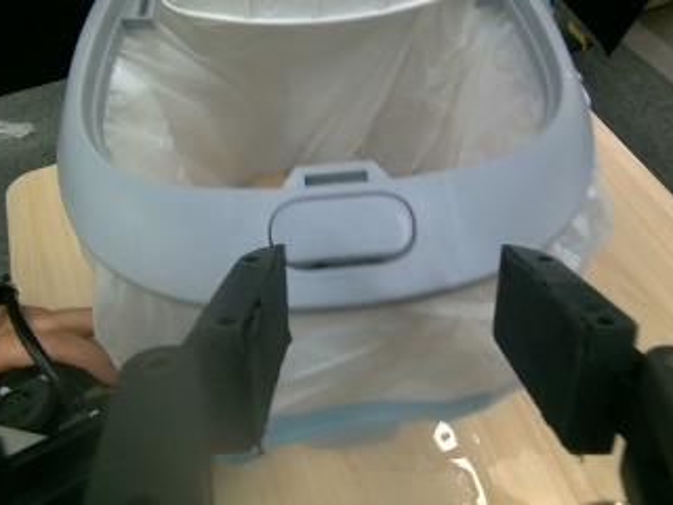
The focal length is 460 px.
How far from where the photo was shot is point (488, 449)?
32.8cm

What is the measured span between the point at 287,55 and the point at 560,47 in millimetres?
145

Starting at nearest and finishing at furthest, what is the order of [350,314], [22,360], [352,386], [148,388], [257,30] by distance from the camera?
[148,388]
[350,314]
[352,386]
[257,30]
[22,360]

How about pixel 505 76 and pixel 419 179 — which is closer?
pixel 419 179

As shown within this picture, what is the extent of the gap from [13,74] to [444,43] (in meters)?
1.470

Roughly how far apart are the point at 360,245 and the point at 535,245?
5.2 cm

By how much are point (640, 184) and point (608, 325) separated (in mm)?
462

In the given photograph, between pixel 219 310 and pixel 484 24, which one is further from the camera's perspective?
pixel 484 24

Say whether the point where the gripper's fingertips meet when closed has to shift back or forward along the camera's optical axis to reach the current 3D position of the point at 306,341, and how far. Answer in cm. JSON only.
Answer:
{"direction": "forward", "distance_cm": 2.9}

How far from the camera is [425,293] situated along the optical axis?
0.127 meters

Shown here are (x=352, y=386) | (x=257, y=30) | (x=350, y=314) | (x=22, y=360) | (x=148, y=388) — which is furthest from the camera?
(x=22, y=360)

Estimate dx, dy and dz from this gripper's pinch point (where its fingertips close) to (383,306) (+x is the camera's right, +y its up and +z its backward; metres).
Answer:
(0.001, -0.009, -0.018)

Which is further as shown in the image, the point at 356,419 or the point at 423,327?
the point at 356,419

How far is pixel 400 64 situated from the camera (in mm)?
266

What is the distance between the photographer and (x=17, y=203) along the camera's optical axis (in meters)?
0.456

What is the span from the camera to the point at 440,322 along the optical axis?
140mm

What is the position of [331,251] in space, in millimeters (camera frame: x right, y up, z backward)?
(-1, 0, -129)

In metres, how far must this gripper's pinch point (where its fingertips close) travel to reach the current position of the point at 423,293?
0.019

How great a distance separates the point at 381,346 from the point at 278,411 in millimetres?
53

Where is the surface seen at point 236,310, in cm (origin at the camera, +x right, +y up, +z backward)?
(-1.7, -1.0, -7.7)

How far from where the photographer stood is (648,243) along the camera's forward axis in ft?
1.342

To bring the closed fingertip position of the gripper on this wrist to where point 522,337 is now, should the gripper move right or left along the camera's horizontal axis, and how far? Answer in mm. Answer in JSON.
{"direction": "right", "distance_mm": 24}

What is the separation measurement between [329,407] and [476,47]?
0.184 metres

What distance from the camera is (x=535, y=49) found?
0.572ft

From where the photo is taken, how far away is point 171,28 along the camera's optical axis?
22.4 centimetres

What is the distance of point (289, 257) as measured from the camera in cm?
12.9

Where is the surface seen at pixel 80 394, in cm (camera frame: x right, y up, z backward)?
(-14.0, -7.8, -25.4)
